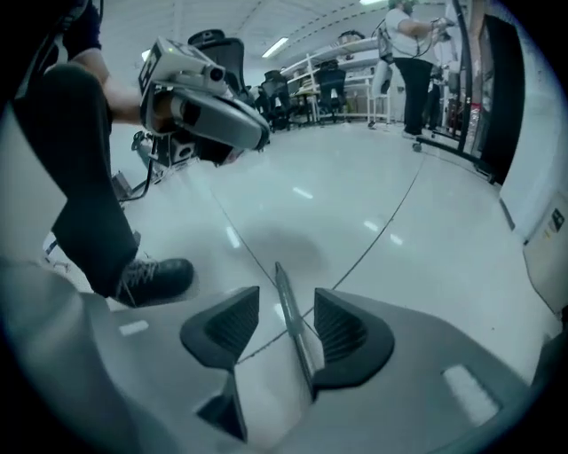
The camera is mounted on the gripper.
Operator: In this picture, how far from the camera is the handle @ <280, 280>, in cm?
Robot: 21.0 cm
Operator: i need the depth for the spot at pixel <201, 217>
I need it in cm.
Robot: 40.2 cm
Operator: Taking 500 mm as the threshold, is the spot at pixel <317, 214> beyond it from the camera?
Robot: no
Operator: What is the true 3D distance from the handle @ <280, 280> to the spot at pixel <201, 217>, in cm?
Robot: 35.3 cm
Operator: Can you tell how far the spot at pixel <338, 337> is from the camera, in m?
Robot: 0.072 m
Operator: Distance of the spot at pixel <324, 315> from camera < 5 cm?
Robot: no
